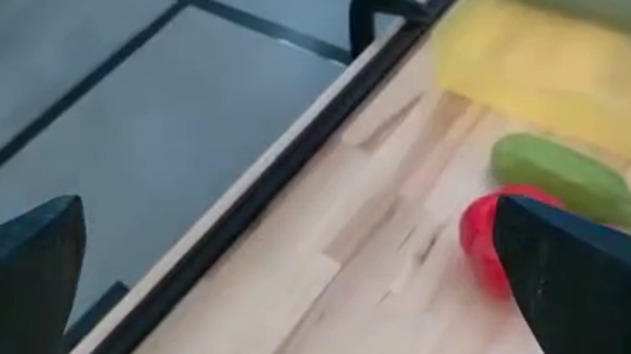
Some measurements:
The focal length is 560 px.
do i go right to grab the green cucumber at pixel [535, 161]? Yes.
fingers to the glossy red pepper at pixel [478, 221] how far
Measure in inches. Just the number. 14.3
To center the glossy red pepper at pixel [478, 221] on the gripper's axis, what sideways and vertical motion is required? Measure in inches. right by 6.7 / down by 6.2
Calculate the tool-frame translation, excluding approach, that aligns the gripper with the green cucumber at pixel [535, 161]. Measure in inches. right by 9.7 / down by 5.4
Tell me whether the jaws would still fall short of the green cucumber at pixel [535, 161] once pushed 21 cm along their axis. Yes.
